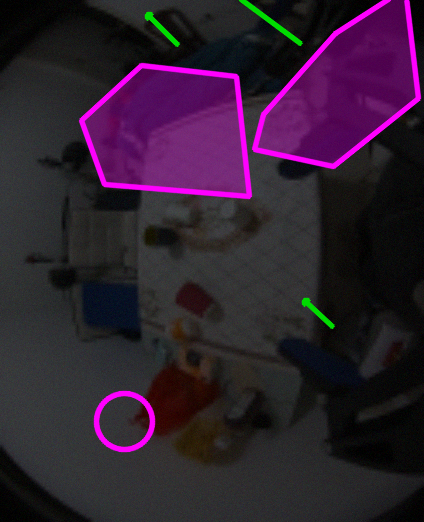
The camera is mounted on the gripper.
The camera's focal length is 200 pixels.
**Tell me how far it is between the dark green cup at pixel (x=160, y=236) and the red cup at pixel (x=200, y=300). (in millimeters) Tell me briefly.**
They're about 244 mm apart.

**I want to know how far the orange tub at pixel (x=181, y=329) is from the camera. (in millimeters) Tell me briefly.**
Maybe 637 mm.

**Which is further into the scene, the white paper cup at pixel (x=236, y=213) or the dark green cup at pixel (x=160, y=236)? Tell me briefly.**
The farther one is the dark green cup.

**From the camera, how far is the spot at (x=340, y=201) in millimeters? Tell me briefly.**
Depth: 1063 mm.

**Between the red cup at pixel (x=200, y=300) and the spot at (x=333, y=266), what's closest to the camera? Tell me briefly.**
That's the red cup at pixel (x=200, y=300).

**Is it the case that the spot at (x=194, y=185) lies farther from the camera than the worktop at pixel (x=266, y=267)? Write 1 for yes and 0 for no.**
1

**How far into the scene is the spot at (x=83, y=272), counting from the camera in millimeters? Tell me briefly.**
1939 mm from the camera.

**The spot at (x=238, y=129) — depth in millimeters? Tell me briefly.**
Around 594 mm.

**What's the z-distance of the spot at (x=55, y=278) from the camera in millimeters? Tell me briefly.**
I'd estimate 1499 mm.

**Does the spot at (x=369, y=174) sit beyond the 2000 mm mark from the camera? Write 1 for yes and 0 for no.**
0

